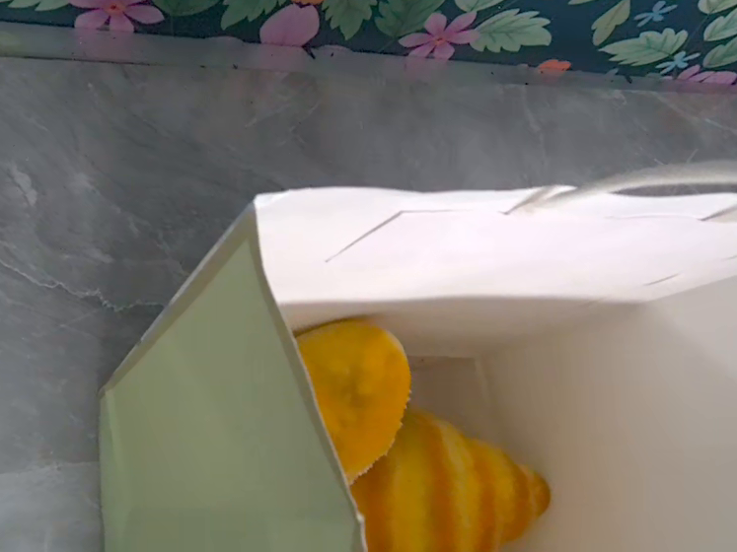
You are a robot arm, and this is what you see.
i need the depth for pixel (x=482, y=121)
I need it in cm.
53 cm

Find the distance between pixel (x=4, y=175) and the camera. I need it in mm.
348 mm

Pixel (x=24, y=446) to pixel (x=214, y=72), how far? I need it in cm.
25 cm

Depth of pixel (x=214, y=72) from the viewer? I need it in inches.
17 in

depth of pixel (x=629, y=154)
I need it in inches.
23 in

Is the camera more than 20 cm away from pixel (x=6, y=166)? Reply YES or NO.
YES

